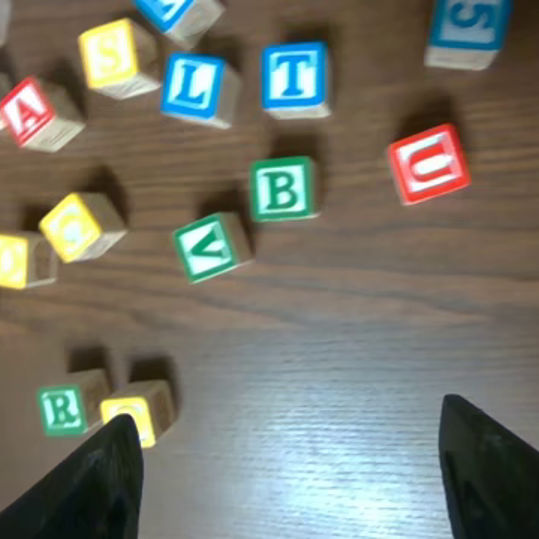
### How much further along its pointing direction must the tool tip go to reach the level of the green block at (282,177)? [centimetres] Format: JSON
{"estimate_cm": 16.7}

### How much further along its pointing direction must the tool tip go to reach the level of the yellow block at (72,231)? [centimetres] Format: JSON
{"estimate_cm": 18.6}

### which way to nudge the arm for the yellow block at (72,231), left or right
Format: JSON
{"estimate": "left"}

